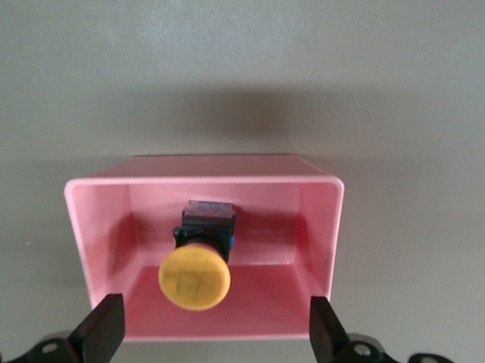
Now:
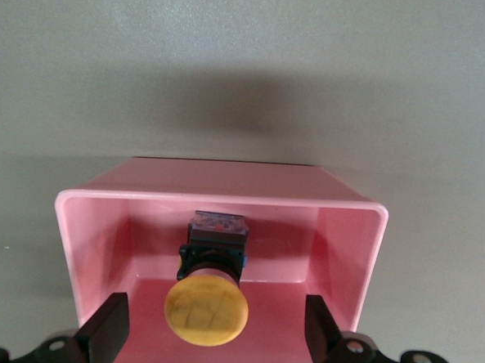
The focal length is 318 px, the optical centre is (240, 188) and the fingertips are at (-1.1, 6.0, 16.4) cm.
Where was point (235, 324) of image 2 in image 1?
[219, 288]
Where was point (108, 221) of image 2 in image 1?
[112, 210]
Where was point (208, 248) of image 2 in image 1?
[197, 229]
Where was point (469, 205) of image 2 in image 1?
[440, 183]
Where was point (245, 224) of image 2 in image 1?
[232, 209]
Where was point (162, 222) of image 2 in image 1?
[160, 214]
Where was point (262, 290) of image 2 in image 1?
[253, 271]
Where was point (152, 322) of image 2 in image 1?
[155, 300]
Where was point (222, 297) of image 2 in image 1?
[205, 264]
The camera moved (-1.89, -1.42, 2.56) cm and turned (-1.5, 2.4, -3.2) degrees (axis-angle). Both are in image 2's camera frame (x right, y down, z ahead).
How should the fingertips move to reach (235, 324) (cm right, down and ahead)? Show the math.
In image 1: (219, 288)
Lens distortion: small
Without the rotation = (219, 288) rotated by (1.5, -2.4, 3.2) degrees = (200, 278)
Parallax in y = 278 − 324 = -46 px
Pixels from centre = 278 − 188 = 90 px
Depth = (focal length × move down − pixels from centre × move ahead) / parallax = (318 × (-1.42) − 90 × 2.56) / (-46) = (-451.56 − 230.4) / (-46) = -681.96 / (-46) = 14.8 cm
Right of the camera = (x − centre x) × depth / focal length = (235 − 240) × 14.8 / 318 = -0.2 cm
Down from the camera = (y − centre y) × depth / focal length = (324 − 188) × 14.8 / 318 = 6.3 cm
From the fingertips = (right, down, depth) − fingertips = (-0.2, 6.3, 14.8) − (-1.1, 6.0, 16.4) = (0.9, 0.3, -1.6) cm
Between the fingers? yes
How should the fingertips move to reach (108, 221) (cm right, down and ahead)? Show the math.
In image 1: (112, 210)
Lens distortion: small
Without the rotation = (112, 210) rotated by (1.5, -2.4, 3.2) degrees = (96, 194)
Parallax in y = 194 − 221 = -27 px
Pixels from centre = 194 − 188 = 6 px
Depth = (focal length × move down − pixels from centre × move ahead) / parallax = (318 × (-1.42) − 6 × 2.56) / (-27) = (-451.56 − 15.36) / (-27) = -466.92 / (-27) = 17.3 cm
Right of the camera = (x − centre x) × depth / focal length = (108 − 240) × 17.3 / 318 = -7.2 cm
Down from the camera = (y − centre y) × depth / focal length = (221 − 188) × 17.3 / 318 = 1.8 cm
From the fingertips = (right, down, depth) − fingertips = (-7.2, 1.8, 17.3) − (-1.1, 6.0, 16.4) = (-6.1, -4.2, 0.9) cm
Between the fingers? no
